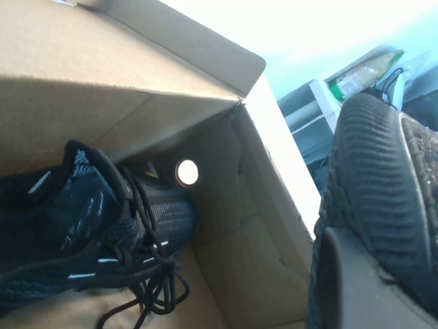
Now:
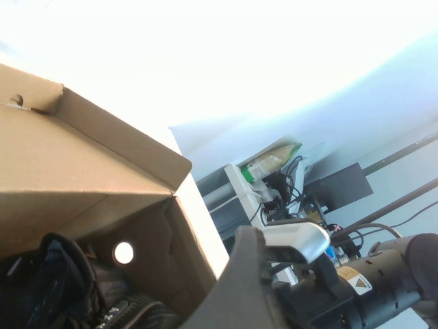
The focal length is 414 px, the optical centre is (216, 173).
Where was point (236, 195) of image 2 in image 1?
[322, 114]
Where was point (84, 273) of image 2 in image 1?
[115, 191]
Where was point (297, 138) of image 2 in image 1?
[397, 46]
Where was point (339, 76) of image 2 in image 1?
out of view
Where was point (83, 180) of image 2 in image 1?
[117, 74]
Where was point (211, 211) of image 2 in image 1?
[293, 132]
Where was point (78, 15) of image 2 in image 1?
out of view
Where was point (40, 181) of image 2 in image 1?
[51, 69]
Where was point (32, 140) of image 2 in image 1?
[62, 29]
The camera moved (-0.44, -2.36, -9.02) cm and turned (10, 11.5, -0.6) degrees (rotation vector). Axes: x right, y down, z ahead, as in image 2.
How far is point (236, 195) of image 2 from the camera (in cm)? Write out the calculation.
Match in image 1: (322, 114)
Lens distortion: small
Without the rotation = (322, 114) rotated by (-10, -11.5, 0.6) degrees = (236, 188)
Shift in y = 188 - 195 = -7 px, too small to triangulate
Depth by eye ≈ 142.3 cm
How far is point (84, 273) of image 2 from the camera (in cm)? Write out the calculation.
Match in image 1: (115, 191)
Lens distortion: small
Without the rotation = (115, 191) rotated by (-10, -11.5, 0.6) degrees = (17, 267)
Shift in x = 17 - 84 = -67 px
Pixels from centre = 17 - 216 = -199 px
Depth = (focal length · move right - pixels from centre · move ahead) / shift = (414 · (-0.44) - (-199) · (-9.02)) / (-67) = (-182.16 - 1794.98) / (-67) = -1977.14 / (-67) = 29.5 cm
